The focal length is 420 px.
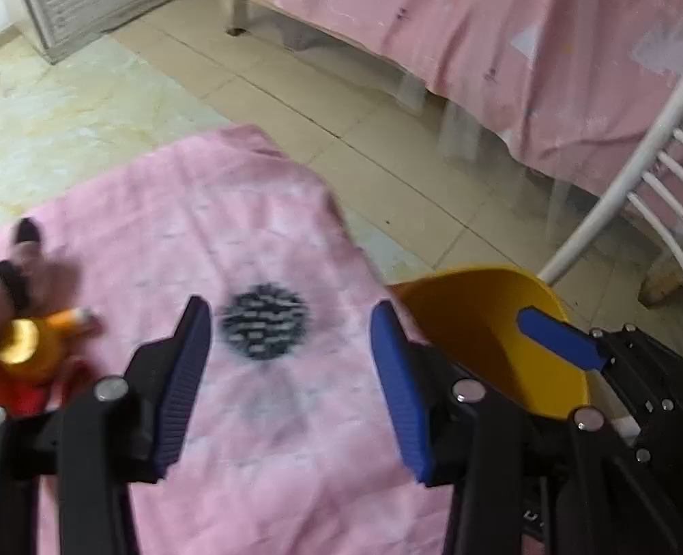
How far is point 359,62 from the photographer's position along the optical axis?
1444 mm

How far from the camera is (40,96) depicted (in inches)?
51.74

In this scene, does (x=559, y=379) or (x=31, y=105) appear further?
(x=31, y=105)

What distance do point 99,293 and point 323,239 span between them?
6.04 inches

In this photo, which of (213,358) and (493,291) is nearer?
(213,358)

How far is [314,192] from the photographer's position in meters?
0.29

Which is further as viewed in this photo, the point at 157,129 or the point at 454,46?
the point at 157,129

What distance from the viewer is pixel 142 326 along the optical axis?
23.9 centimetres

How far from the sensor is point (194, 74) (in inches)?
55.75

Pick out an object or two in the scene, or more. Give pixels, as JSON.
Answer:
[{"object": "white slatted chair", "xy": [677, 104]}]

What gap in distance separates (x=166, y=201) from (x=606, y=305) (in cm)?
131.7

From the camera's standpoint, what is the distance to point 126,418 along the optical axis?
0.07m

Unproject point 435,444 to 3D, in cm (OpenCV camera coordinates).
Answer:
(1.9, 3.3, 7.6)

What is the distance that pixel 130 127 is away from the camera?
127.6 centimetres

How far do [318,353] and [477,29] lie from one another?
3.457 ft

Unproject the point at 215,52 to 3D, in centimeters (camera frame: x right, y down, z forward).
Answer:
(-50.3, -91.4, 148.8)

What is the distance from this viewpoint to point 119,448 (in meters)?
0.07

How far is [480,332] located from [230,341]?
36.3 cm
